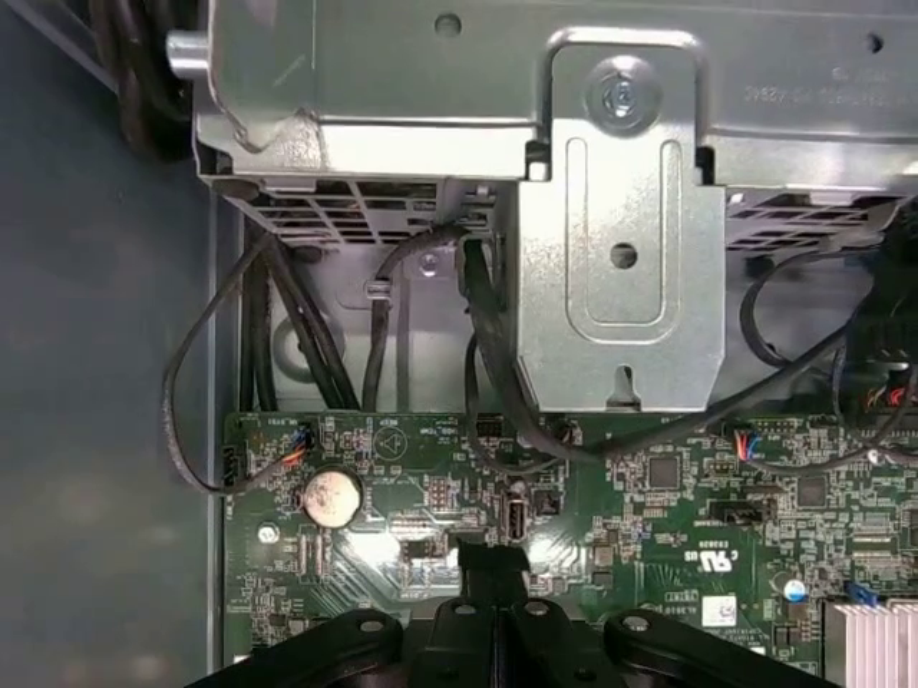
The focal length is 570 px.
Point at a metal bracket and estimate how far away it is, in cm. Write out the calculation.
Pixel: (620, 242)
Edges: (617, 29), (617, 373)
Size in the image = 373 - 29 = 344 px
Actual size ≈ 8.0 cm
Depth = focal length · actual size / size in the image = 570 · 8.0 / 344 = 13.3 cm
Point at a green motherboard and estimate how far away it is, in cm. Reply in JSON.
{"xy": [693, 536], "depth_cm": 21.6}
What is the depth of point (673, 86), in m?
0.131
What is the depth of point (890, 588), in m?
0.219
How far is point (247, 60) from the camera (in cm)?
8.0
